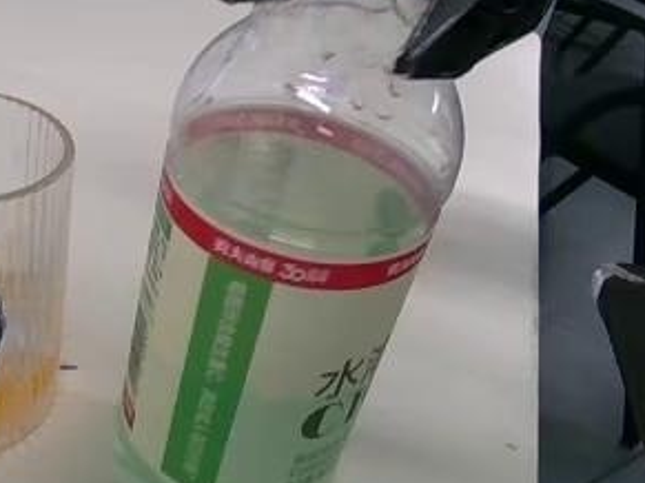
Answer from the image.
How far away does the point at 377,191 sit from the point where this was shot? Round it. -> Roughly 18 cm.
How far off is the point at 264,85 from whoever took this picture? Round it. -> Roughly 17 cm from the viewpoint.
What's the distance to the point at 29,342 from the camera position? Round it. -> That's 25 cm.
